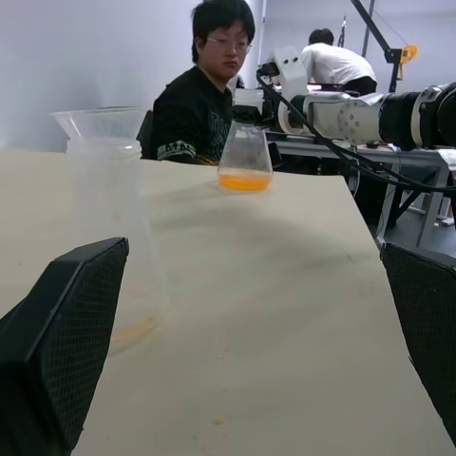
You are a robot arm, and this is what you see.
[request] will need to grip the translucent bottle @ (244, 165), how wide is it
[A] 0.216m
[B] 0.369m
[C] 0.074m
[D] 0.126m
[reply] C
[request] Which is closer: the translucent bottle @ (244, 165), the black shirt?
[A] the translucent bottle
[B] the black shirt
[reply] A
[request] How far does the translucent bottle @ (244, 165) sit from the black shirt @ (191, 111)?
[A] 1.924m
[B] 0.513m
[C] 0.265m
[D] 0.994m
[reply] B
